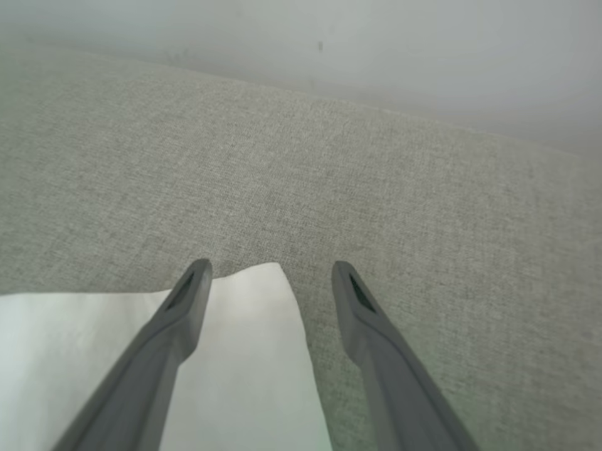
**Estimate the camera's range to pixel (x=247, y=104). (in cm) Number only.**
17.2

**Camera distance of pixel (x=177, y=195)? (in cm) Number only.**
14.2

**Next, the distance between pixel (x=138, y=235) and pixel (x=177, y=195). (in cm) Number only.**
2.6

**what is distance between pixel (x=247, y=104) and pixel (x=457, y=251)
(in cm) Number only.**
12.7

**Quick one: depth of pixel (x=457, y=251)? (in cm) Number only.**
12.4

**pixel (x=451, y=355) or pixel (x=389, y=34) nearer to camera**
pixel (x=451, y=355)

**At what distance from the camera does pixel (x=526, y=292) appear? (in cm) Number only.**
11.5

